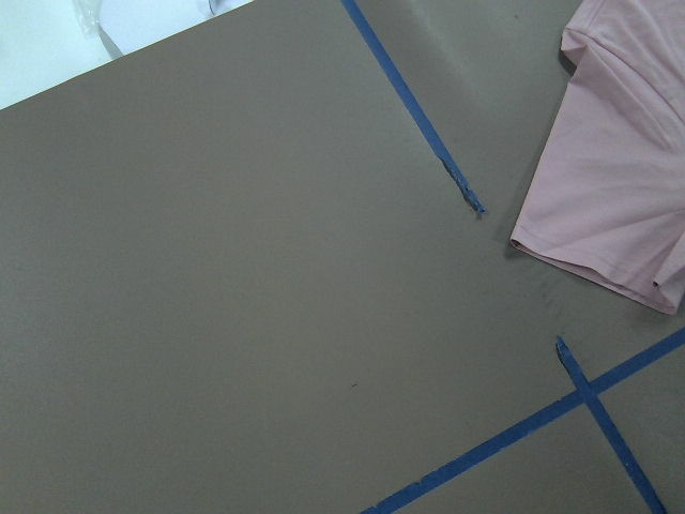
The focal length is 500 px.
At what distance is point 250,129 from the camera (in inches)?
15.69

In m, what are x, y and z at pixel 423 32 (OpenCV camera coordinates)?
(0.068, -0.193, 0.422)

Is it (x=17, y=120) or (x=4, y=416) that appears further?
(x=17, y=120)

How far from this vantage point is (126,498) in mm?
334

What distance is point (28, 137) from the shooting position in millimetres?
395

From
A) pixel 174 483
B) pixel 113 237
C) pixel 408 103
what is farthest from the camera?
pixel 408 103

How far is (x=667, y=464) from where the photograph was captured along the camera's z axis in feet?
1.122

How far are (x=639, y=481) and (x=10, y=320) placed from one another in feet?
1.505

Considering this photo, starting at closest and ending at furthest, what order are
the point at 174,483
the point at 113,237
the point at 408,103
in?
the point at 174,483, the point at 113,237, the point at 408,103

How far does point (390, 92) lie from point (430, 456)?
0.921ft

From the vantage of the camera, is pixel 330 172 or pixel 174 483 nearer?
pixel 174 483

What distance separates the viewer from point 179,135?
0.397 m

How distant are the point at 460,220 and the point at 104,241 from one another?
0.271 metres

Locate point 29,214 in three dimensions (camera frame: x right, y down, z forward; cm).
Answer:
(-24.0, -3.5, 38.0)

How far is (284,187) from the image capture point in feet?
1.270

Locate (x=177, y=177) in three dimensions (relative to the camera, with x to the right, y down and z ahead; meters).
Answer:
(-0.129, -0.065, 0.388)

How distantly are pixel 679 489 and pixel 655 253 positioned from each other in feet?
0.550

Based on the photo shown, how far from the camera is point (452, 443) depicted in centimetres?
34.4

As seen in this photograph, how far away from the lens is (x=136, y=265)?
0.371m

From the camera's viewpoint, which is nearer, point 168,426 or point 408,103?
point 168,426

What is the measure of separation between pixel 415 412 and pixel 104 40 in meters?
0.479

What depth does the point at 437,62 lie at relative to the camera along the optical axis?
1.361 ft

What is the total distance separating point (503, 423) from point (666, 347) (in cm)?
13.4
